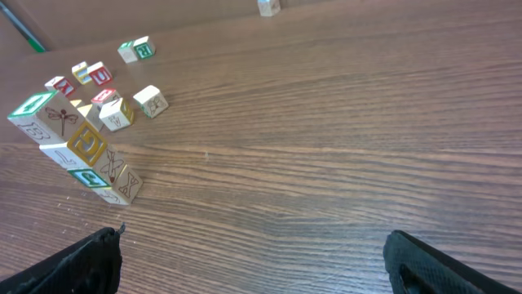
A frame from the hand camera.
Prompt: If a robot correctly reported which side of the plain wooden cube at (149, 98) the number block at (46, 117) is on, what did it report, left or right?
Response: Left.

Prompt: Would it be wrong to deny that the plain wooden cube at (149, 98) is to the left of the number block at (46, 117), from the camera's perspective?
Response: No.

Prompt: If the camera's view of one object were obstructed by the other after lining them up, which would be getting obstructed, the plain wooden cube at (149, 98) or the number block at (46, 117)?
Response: The plain wooden cube.

